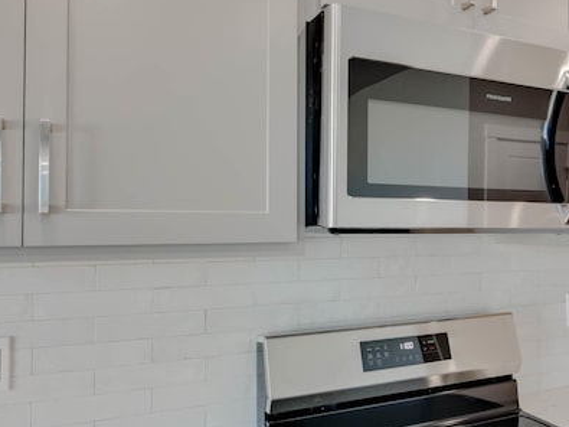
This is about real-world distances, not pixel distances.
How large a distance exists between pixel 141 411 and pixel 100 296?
0.27m

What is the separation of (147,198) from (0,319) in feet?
1.42

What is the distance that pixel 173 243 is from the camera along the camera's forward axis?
844 millimetres

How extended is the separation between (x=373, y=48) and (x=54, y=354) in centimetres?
87

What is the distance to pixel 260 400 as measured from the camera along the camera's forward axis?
1158 millimetres

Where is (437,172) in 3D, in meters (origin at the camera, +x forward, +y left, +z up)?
(0.96, -0.30, 0.08)

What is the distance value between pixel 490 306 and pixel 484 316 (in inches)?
4.0

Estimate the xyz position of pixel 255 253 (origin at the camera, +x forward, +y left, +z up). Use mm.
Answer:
(961, 55, -77)

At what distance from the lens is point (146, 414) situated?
108cm

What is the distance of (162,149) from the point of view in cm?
84

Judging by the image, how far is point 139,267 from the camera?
1.09m

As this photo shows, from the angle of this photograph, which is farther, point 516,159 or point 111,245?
point 516,159

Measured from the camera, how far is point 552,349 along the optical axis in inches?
61.8

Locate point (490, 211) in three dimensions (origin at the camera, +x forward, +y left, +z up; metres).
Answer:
(0.99, -0.41, 0.00)

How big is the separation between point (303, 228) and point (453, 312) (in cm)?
63

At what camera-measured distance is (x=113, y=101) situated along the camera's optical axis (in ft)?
2.66

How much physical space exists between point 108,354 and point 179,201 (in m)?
0.42

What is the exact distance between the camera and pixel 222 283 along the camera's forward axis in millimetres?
1151

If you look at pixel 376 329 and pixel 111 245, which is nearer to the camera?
pixel 111 245

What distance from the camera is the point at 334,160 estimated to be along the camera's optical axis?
2.91ft

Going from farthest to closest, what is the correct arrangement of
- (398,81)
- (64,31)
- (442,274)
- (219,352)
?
(442,274)
(219,352)
(398,81)
(64,31)

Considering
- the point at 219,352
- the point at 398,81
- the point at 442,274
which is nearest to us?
the point at 398,81

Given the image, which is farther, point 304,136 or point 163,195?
point 304,136
